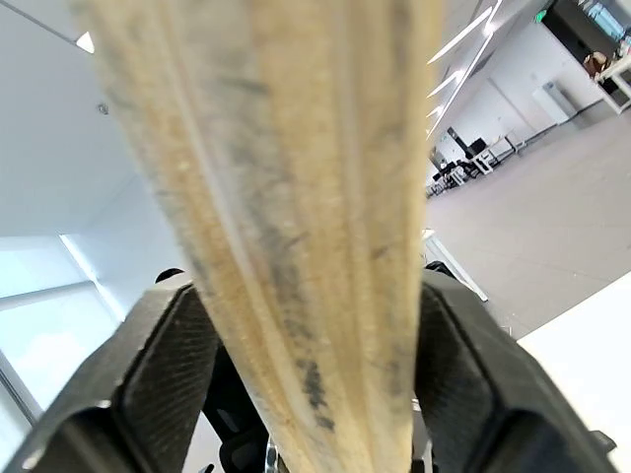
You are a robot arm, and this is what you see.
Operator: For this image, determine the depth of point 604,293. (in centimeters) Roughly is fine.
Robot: 52 centimeters.
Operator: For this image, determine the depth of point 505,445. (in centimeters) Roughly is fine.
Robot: 7 centimeters.
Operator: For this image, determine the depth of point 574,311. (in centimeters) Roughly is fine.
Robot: 53 centimeters.
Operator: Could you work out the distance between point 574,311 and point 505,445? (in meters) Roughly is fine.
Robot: 0.63 meters.
